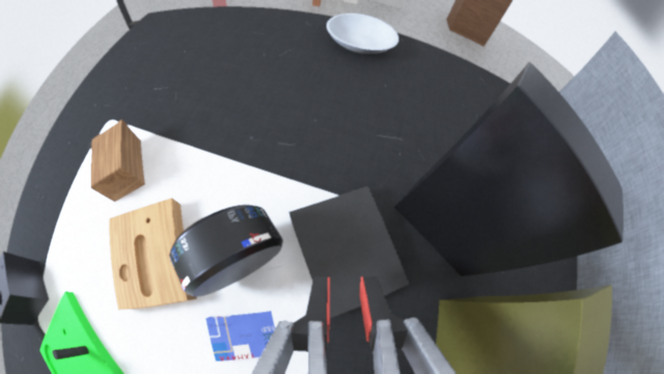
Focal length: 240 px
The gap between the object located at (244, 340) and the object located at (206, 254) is 0.026 m.
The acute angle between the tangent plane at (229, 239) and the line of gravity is 69°.
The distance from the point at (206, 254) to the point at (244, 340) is 0.106 m.
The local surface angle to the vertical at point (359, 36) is 88°.
